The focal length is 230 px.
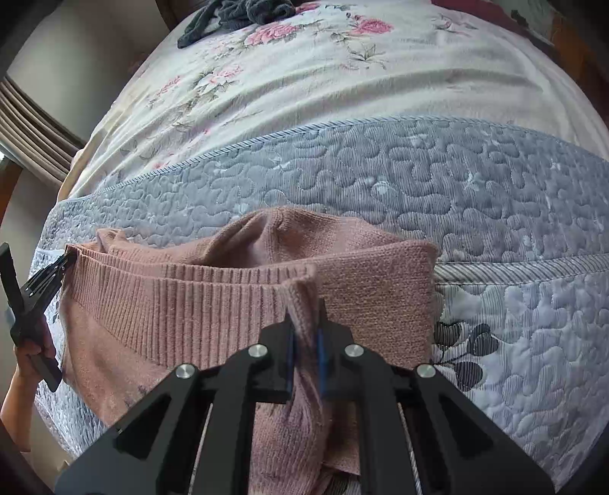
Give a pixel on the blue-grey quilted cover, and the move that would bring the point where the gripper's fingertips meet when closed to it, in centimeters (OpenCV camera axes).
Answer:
[475,190], offset (14.1, -8.6, 2.3)

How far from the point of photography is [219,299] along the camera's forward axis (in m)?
0.152

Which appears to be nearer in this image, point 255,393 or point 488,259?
point 255,393

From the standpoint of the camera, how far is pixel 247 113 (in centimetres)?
29.1

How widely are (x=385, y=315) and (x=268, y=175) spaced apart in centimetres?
17.9

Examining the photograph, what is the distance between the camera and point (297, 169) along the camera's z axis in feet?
0.714

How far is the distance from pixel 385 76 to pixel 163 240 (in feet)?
1.155

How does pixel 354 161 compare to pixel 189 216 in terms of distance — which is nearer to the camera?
pixel 354 161

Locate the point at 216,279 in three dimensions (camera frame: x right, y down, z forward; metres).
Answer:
(-0.064, 0.021, 0.160)

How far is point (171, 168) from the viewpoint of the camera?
0.303 m

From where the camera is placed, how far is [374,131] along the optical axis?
202 mm

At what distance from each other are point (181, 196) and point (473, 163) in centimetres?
33.8

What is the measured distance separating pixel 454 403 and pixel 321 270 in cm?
9.8

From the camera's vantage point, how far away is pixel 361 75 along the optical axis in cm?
25.0

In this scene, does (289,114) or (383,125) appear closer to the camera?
(383,125)

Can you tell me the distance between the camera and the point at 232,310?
14.7 centimetres

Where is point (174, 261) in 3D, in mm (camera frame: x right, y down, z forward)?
(-117, 10, 187)

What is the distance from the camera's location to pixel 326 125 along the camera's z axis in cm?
22.6
